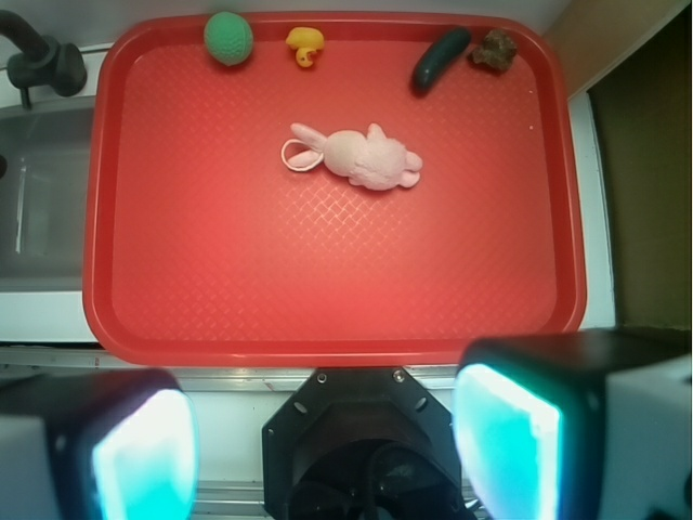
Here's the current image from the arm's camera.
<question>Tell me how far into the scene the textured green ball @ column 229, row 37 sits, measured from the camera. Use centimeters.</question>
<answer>28.7 centimeters.</answer>
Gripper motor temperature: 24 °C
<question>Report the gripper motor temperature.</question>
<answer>The gripper motor temperature is 24 °C.</answer>
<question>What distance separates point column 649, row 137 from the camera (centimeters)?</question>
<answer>26.3 centimeters.</answer>
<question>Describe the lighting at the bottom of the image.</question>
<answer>Bright cyan-white light glows from the gripper's two fingers and looks overexposed.</answer>
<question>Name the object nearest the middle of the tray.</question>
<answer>a pink plush toy</answer>
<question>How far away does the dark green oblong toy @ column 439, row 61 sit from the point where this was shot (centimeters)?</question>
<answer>29.6 centimeters.</answer>
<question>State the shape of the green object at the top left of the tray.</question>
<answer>round, like a ball</answer>
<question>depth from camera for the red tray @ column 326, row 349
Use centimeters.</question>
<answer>28.2 centimeters.</answer>
